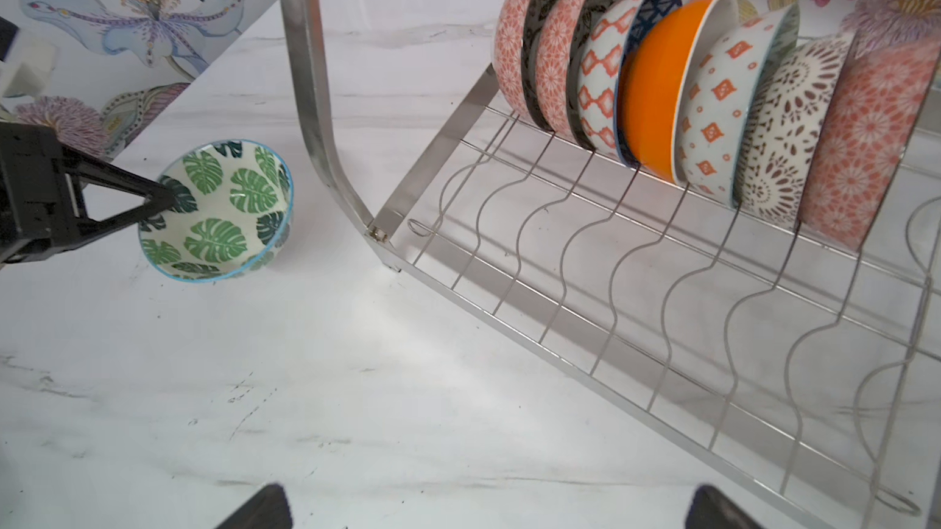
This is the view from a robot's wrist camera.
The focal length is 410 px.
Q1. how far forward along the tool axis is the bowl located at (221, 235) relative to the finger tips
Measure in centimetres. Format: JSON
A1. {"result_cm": 27.0}

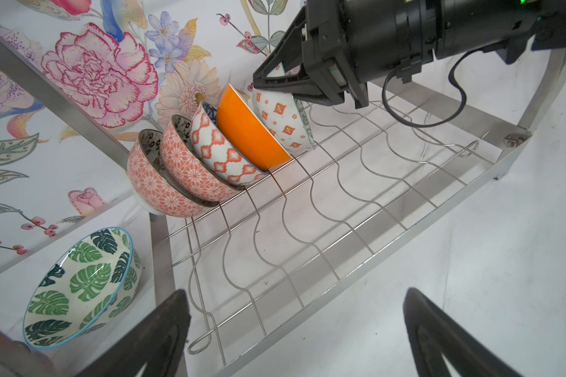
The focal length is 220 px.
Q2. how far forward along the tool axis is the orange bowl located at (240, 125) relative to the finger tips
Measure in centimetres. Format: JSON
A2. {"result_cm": 16.7}

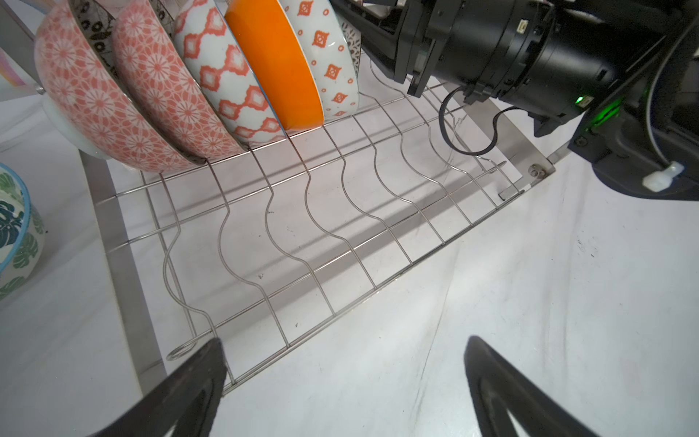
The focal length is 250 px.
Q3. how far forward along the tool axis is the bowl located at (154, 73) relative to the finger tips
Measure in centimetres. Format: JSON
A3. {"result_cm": 10.1}

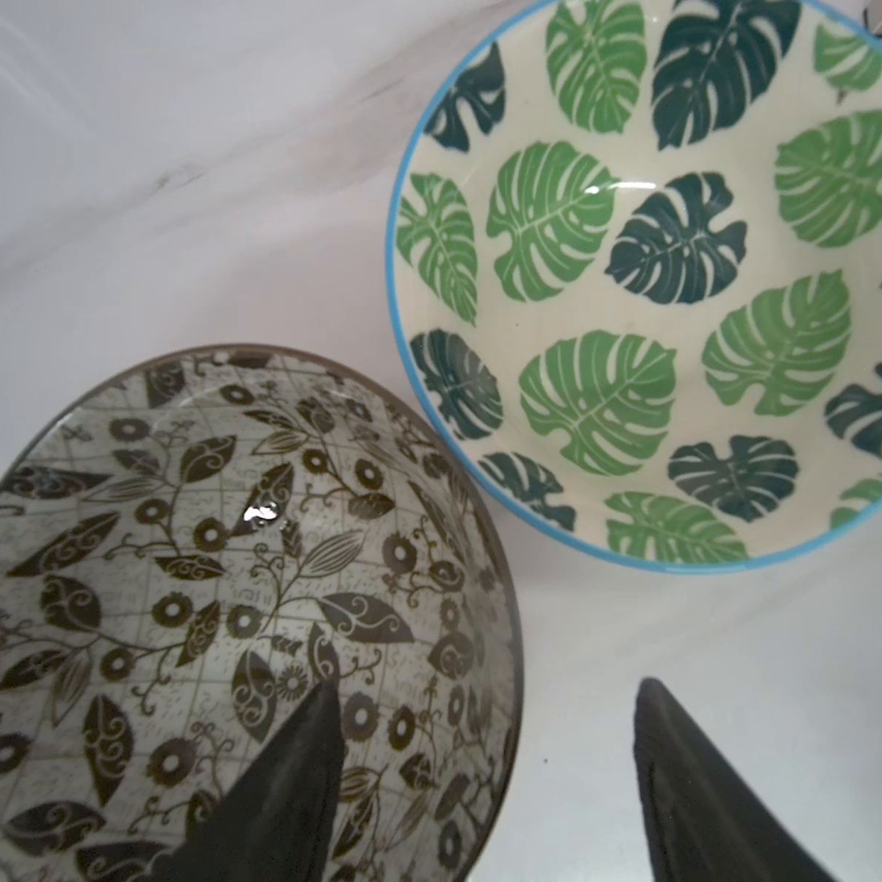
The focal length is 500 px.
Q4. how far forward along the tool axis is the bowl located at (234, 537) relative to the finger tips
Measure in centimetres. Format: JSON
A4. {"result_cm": 5.1}

